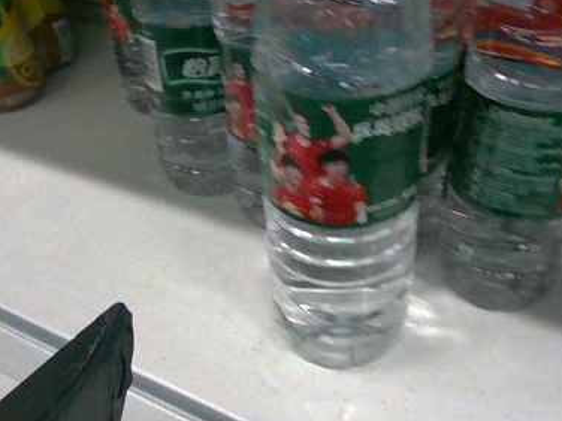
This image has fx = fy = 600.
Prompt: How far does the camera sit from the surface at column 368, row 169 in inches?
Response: 8.0

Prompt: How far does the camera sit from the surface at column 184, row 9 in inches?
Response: 12.3

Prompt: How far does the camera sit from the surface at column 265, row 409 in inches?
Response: 10.4

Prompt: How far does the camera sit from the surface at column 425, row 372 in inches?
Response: 10.8

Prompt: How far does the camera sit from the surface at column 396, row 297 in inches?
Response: 10.0

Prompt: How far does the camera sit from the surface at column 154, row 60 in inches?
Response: 13.1

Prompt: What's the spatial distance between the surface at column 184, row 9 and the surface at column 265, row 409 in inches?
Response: 8.0

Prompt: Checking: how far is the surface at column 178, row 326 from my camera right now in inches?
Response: 12.0

